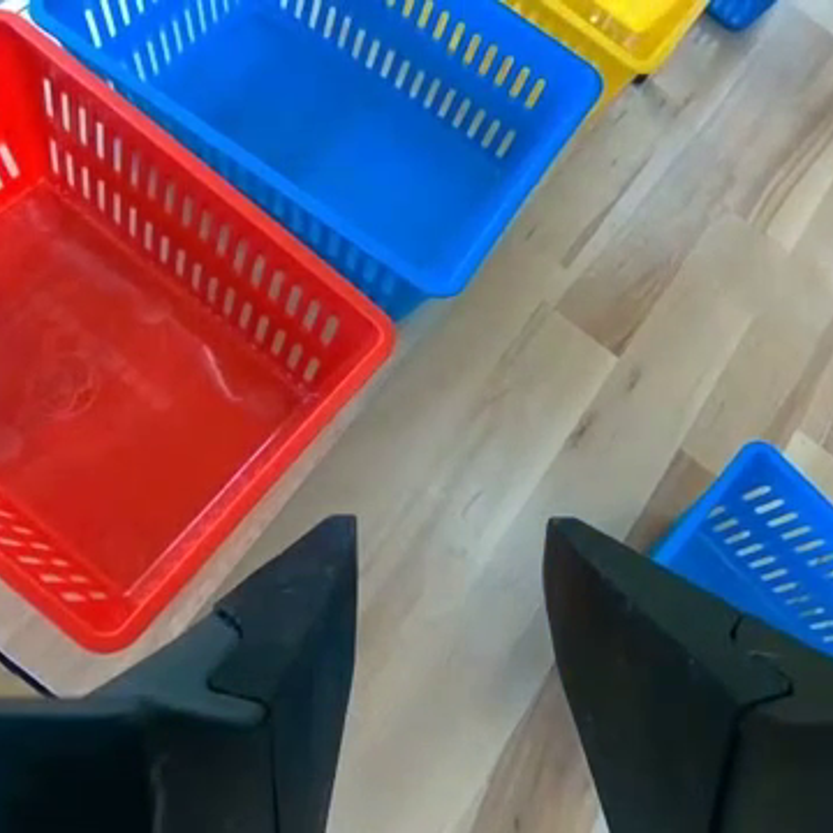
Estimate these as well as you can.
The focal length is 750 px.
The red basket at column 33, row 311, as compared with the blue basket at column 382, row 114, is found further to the left in the image.
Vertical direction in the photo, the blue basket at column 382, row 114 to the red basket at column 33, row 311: down.
